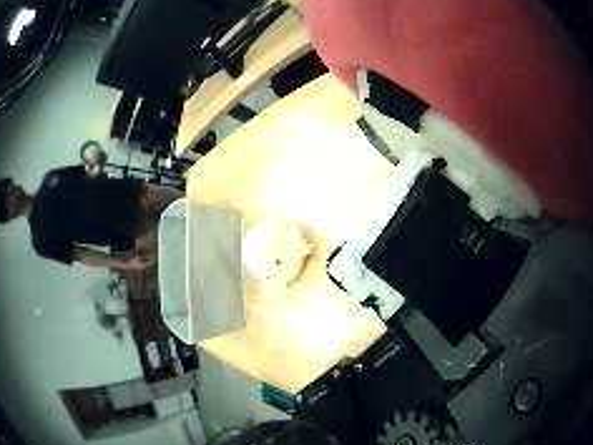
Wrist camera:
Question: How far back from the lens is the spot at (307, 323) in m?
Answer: Roughly 0.360 m from the viewpoint.

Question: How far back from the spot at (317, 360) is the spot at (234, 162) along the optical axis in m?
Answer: My estimate is 0.235 m.

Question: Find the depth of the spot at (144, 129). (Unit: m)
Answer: 2.078 m from the camera.

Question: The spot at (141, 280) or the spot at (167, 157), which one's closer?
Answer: the spot at (141, 280)

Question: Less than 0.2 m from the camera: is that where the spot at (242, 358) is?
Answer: No

